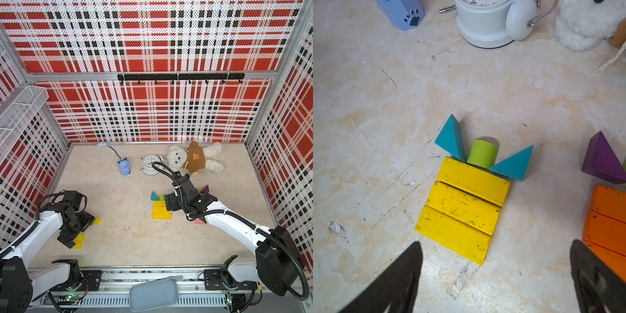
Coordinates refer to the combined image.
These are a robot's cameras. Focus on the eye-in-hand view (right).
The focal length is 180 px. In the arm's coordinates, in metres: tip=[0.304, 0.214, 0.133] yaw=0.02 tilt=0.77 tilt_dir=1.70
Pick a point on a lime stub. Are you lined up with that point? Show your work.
Lime stub: pixel (482, 153)
Going straight down, the gripper lands at: (505, 231)
Gap right in the picture ≈ -0.026 m
Gap up in the picture ≈ 0.087 m
Picture right, in the arm's axes = (cos(yaw), sin(yaw)) = (cos(0.02), sin(0.02)) = (1.000, 0.020)
Picture up, in the arm's axes = (-sin(yaw), cos(yaw)) = (-0.020, 1.000)
Move = gap right × picture right + gap up × picture up = -0.026 × (1.000, 0.020) + 0.087 × (-0.020, 1.000) = (-0.028, 0.086) m
Goal = tip + move = (0.304, 0.214) + (-0.028, 0.086) = (0.276, 0.300) m
Length of the move = √((-0.028)² + 0.086²) = 0.090 m
Lined up (within 0.02 m)? 0.090 ≥ 0.02, so no
